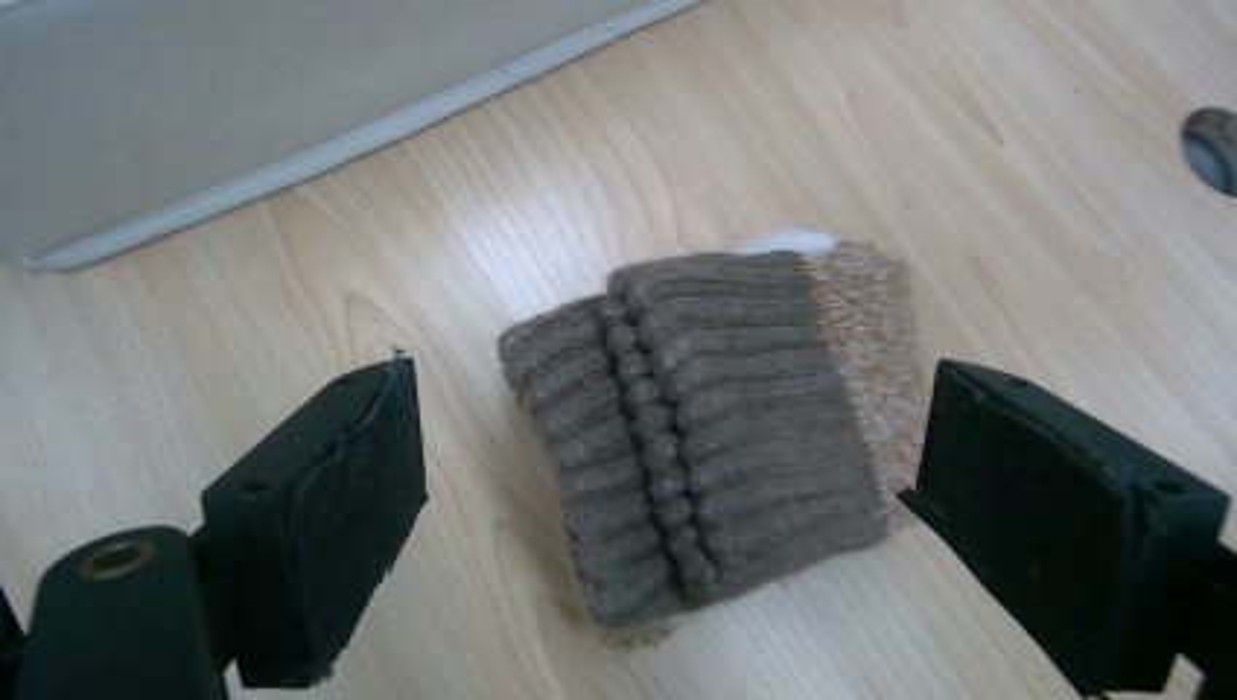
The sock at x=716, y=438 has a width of 8.0 centimetres.
